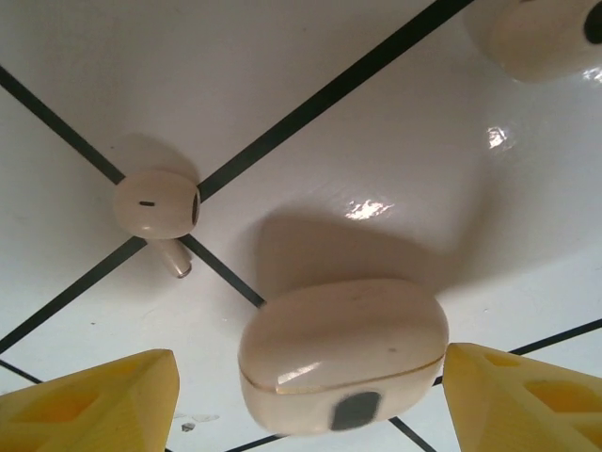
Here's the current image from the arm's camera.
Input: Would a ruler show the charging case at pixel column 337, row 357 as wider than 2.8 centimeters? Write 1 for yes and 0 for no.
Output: 1
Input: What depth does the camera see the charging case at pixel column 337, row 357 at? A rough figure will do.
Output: ~8 centimeters
